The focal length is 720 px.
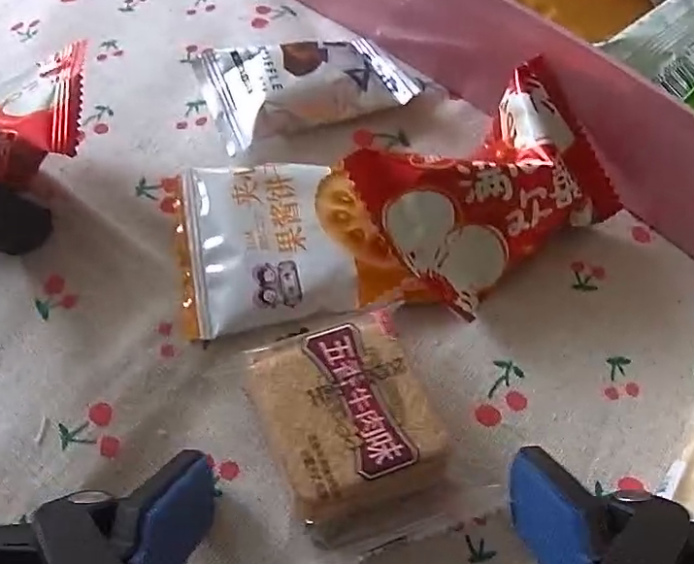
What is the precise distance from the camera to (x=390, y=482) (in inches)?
5.82

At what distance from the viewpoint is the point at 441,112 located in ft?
0.751

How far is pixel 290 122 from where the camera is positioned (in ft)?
0.700

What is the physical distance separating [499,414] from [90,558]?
0.118 m

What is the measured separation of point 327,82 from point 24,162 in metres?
0.092

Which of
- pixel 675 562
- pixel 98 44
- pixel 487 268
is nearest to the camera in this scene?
pixel 675 562

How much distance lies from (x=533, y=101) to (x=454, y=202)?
1.61 inches

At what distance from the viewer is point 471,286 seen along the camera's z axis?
18.6 cm

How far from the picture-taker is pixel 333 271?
18.1cm

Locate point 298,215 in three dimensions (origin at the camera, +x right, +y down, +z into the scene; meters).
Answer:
(-0.013, -0.017, 0.188)

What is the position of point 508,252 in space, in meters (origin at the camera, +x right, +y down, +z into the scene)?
(0.042, -0.008, 0.185)

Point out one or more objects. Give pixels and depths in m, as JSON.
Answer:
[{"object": "brown biscuit pack", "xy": [353, 425], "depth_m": 0.150}]

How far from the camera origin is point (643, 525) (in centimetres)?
8.1

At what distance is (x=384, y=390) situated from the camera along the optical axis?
0.155 meters

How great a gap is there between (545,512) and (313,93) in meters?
0.147

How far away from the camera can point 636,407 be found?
0.175 meters

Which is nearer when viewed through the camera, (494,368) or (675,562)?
(675,562)

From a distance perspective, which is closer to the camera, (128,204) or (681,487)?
(681,487)
